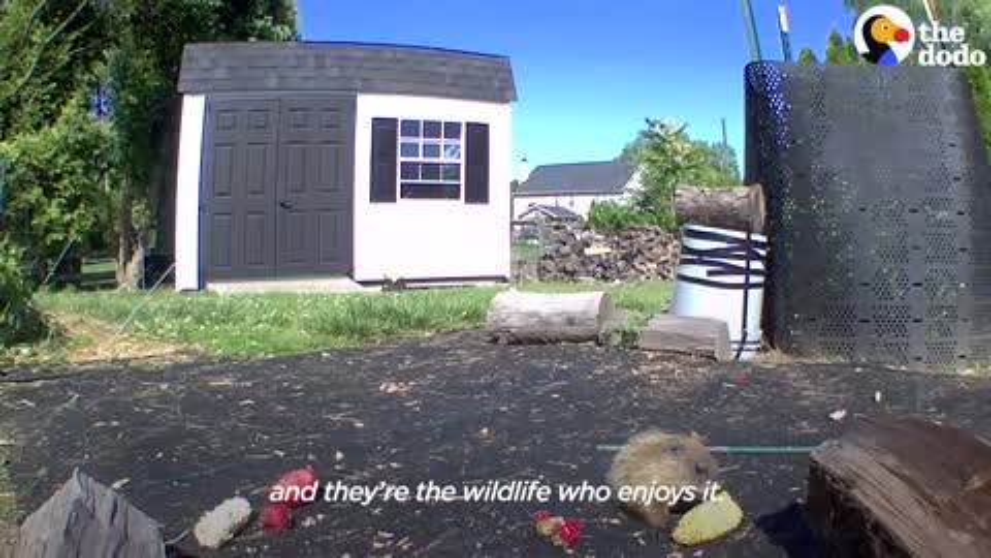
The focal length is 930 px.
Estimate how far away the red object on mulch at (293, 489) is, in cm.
342.8
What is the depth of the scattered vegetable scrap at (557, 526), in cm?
308.2
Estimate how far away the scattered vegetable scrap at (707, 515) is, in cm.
304.0
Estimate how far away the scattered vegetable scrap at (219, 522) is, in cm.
316.8
